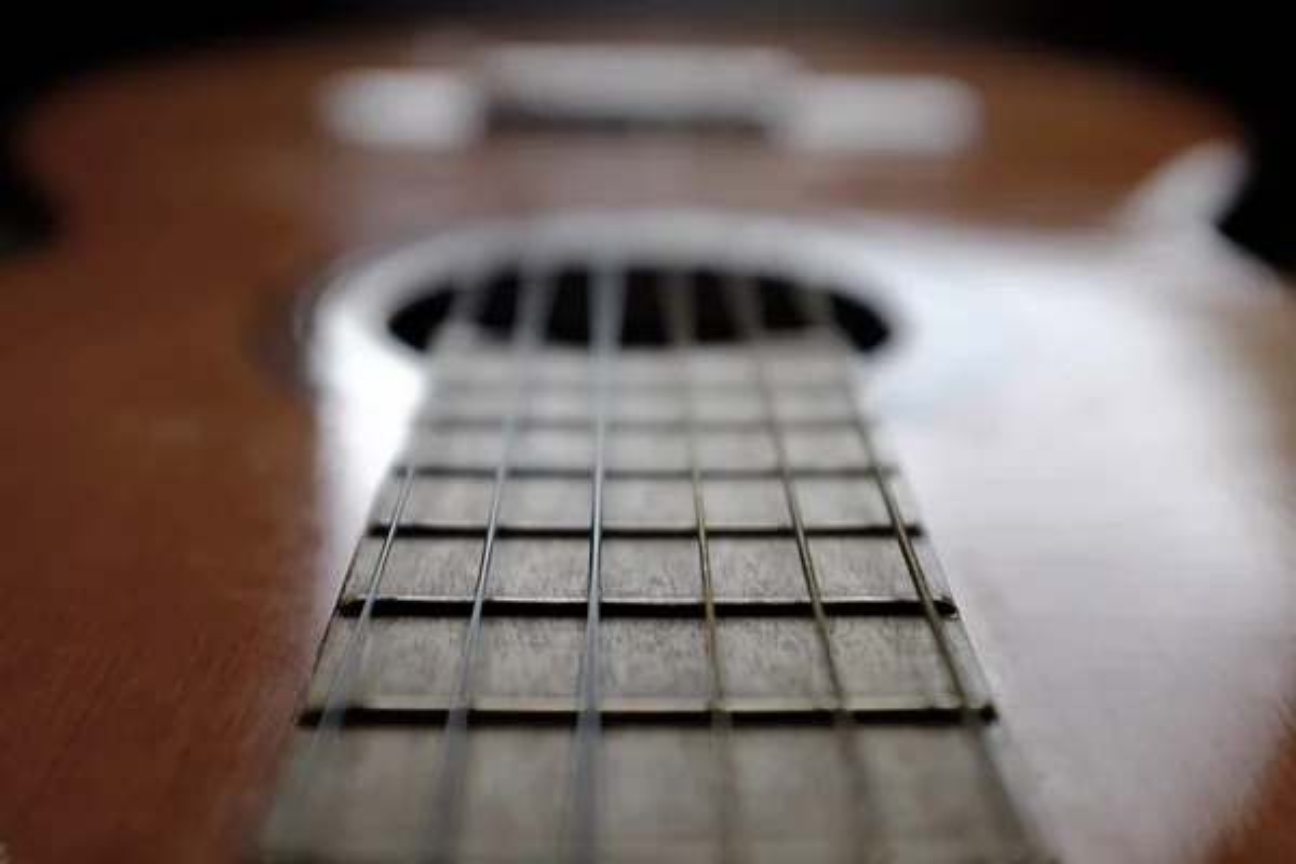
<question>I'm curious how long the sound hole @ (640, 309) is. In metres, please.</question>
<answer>0.069</answer>
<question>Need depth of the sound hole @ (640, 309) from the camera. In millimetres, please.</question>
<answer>310</answer>
